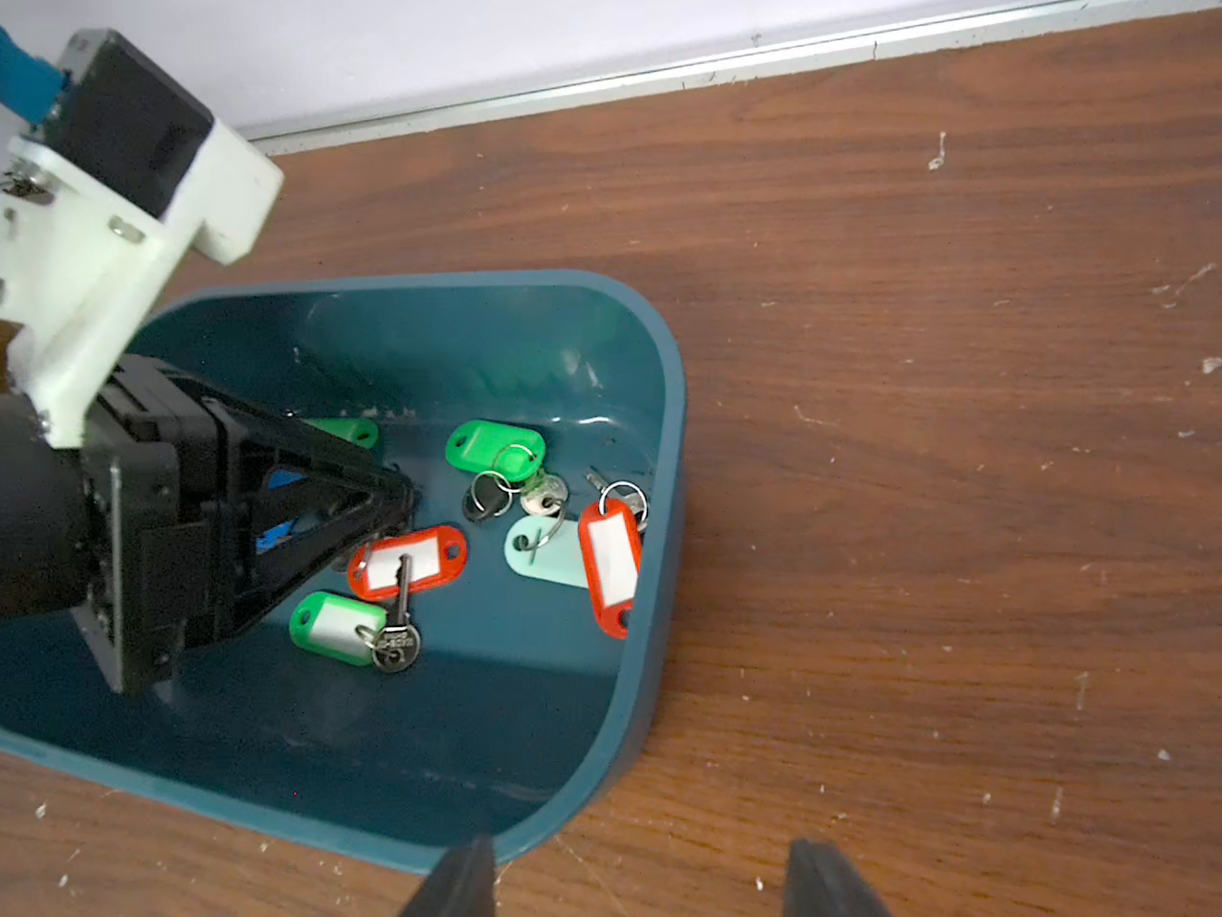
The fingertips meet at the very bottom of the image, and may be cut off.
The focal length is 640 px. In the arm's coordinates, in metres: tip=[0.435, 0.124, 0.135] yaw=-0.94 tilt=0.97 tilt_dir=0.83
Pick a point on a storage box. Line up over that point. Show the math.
Storage box: at (642, 659)
Where the gripper would land: (717, 881)
Error right in the picture ≈ -0.006 m
Error up in the picture ≈ 0.046 m
Picture right, in the arm's axes = (cos(yaw), sin(yaw)) = (cos(-0.94), sin(-0.94)) = (0.590, -0.808)
Picture up, in the arm's axes = (-sin(yaw), cos(yaw)) = (0.808, 0.590)
Move = error right × picture right + error up × picture up = -0.006 × (0.590, -0.808) + 0.046 × (0.808, 0.590) = (0.034, 0.032) m
Goal = tip + move = (0.435, 0.124) + (0.034, 0.032) = (0.469, 0.156) m
Distance to move = √(0.034² + 0.032²) = 0.047 m
Lined up before moving (within 0.02 m)? 0.047 ≥ 0.02, so no
